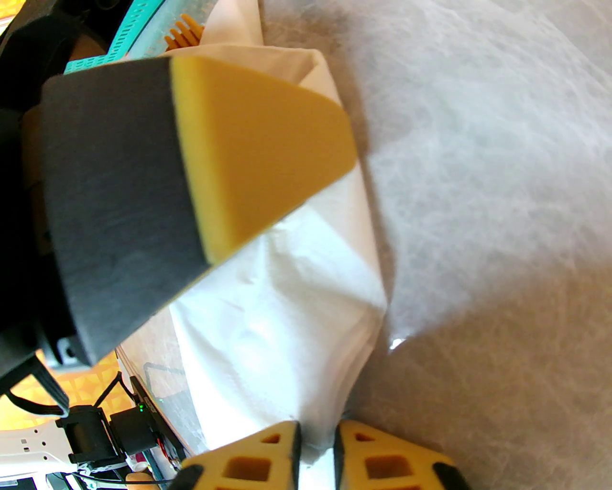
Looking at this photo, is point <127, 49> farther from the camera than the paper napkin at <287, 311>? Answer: yep
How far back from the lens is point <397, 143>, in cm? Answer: 6.4 centimeters
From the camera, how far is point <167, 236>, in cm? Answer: 4.4 centimeters
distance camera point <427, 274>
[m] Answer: 0.064 meters
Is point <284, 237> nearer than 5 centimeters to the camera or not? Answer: nope
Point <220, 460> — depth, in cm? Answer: 6.3 centimeters
